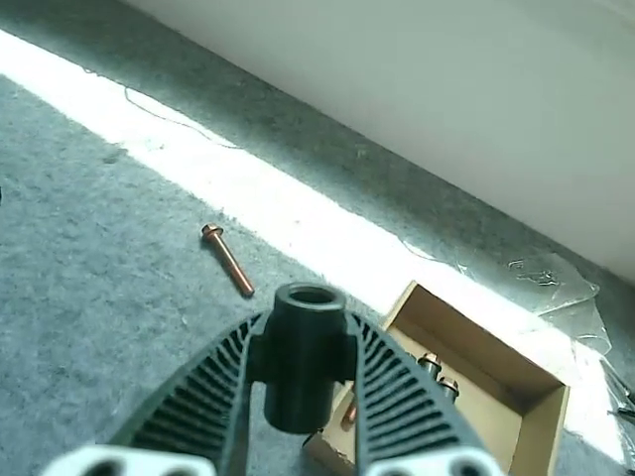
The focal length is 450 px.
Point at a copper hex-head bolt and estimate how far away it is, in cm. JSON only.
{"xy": [212, 232], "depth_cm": 39.8}
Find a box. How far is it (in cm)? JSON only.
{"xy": [512, 401], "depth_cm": 39.1}
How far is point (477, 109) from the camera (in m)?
0.482
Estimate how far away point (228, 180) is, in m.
0.457
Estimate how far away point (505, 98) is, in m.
0.461
